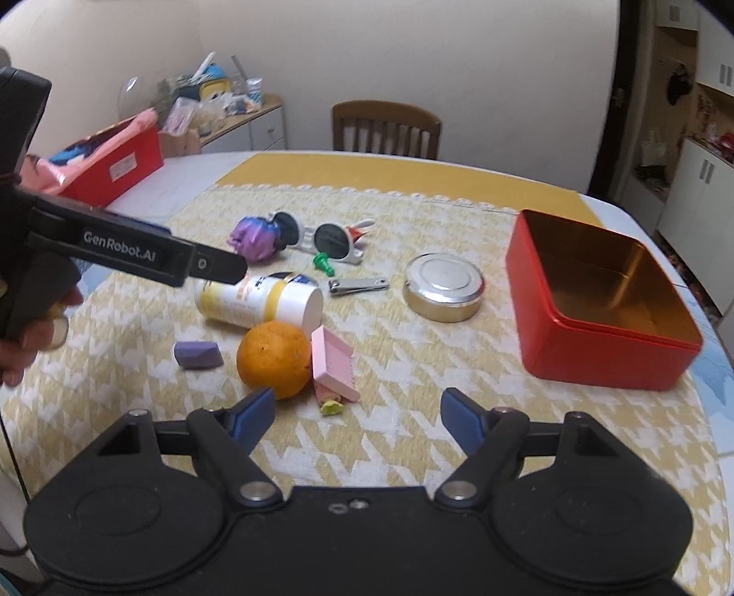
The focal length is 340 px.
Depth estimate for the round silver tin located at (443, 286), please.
0.292 m from the camera.

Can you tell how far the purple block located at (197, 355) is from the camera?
0.241 m from the camera.

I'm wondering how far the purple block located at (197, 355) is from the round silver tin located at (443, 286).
It comes to 0.211 m.

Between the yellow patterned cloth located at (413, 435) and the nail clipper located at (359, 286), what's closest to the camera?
Should be the yellow patterned cloth.

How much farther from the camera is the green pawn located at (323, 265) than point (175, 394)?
Close to 0.108 m.

